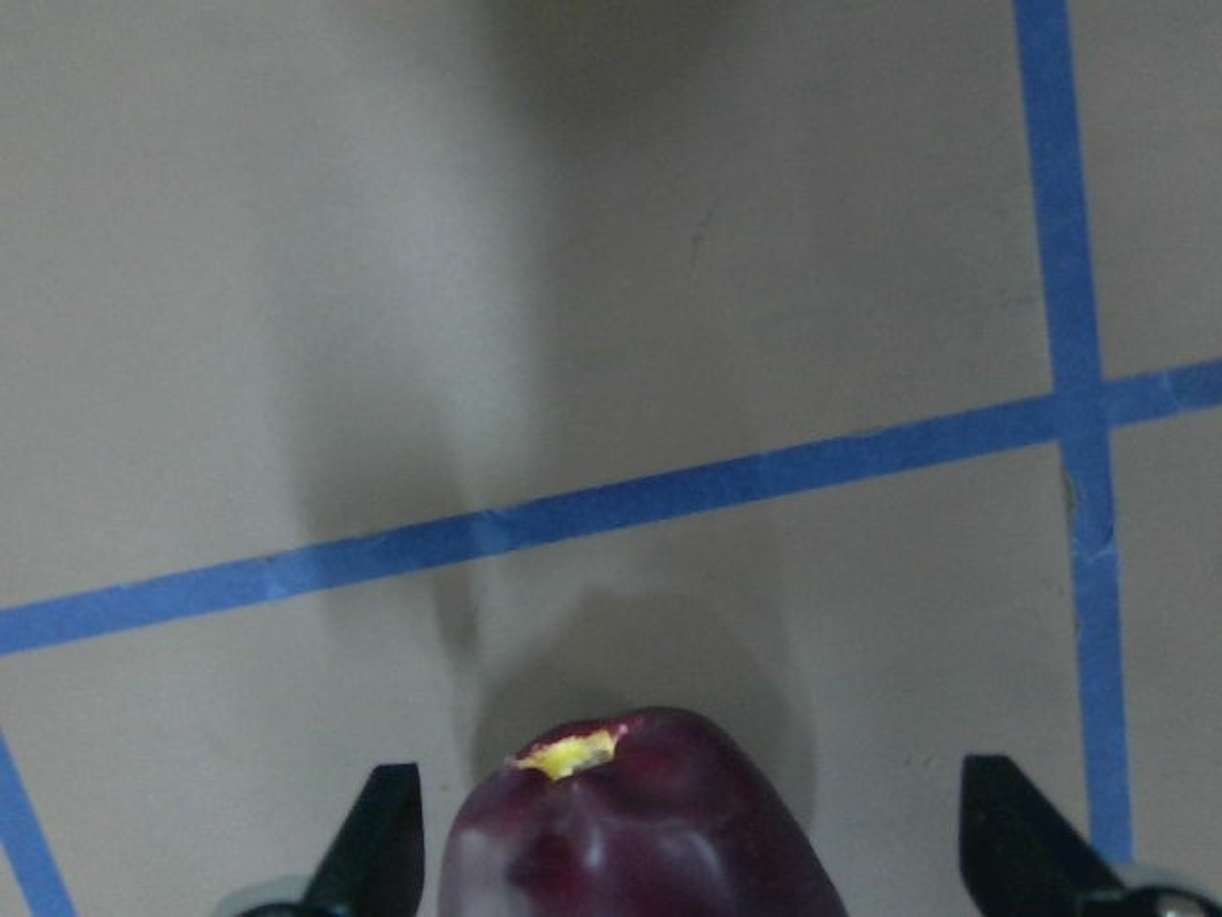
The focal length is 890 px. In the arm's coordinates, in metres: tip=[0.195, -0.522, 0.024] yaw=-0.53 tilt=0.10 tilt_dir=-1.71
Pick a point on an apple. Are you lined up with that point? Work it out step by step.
Apple: pixel (638, 812)
Where the gripper would land: (678, 747)
Offset right in the picture ≈ -0.008 m
Offset up in the picture ≈ -0.006 m
Picture right, in the arm's axes = (cos(yaw), sin(yaw)) = (cos(-0.53), sin(-0.53)) = (0.863, -0.506)
Picture up, in the arm's axes = (-sin(yaw), cos(yaw)) = (0.506, 0.863)
Move = offset right × picture right + offset up × picture up = -0.008 × (0.863, -0.506) + (-0.006) × (0.506, 0.863) = (-0.010, -0.001) m
Goal = tip + move = (0.195, -0.522) + (-0.010, -0.001) = (0.185, -0.523) m
Length of the move = √((-0.010)² + (-0.001)²) = 0.010 m
Lined up (within 0.02 m)? 0.010 < 0.02, so yes
